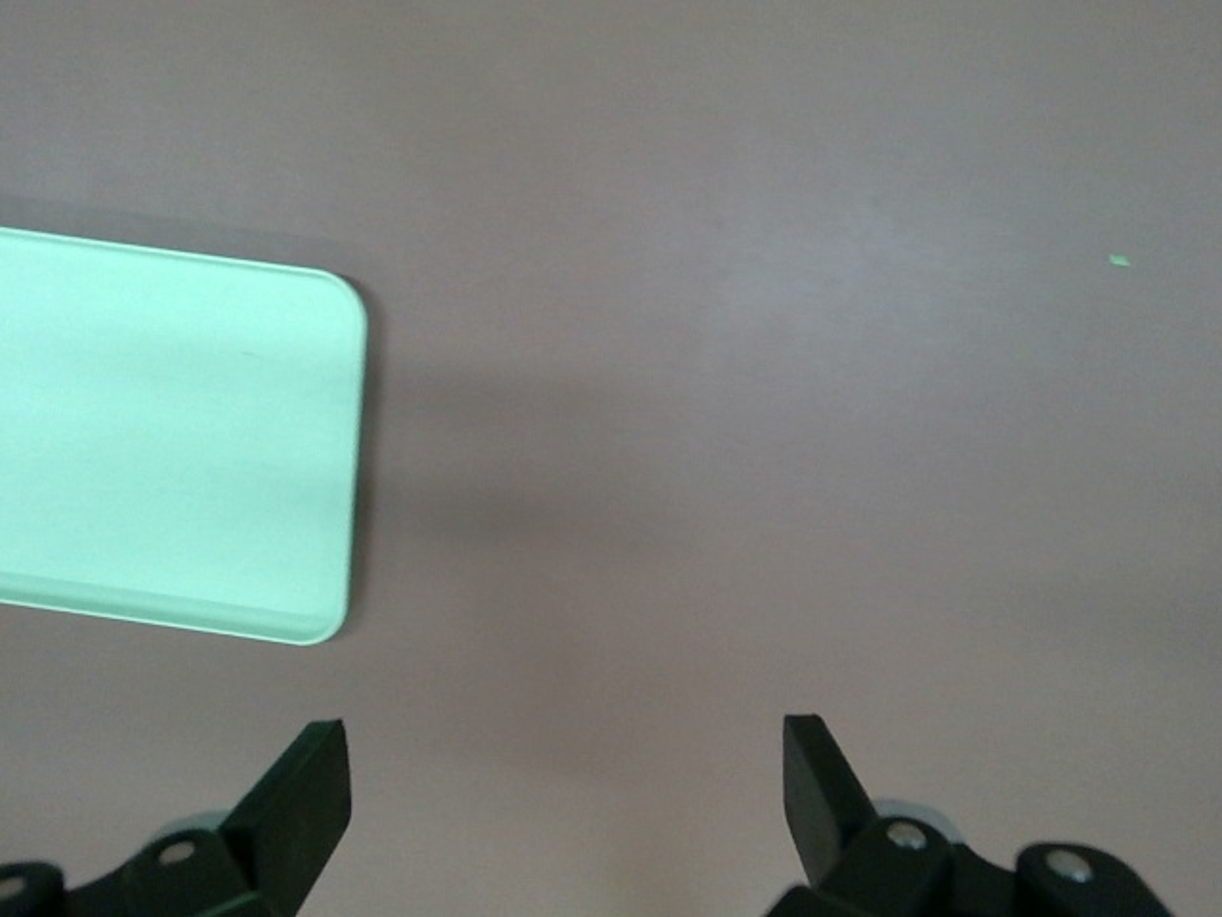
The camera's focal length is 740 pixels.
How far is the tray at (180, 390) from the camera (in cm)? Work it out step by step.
Physical span ~ 26.6 cm
Edges: (158, 623), (186, 255)
Span in pixels = sqrt((186 - 158)**2 + (623 - 255)**2) = 369 px
Depth = focal length * physical span / span in pixels = 740 * 26.6 / 369 = 53.3 cm
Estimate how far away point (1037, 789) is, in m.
0.539
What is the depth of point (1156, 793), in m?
0.535
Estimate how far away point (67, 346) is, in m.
0.500
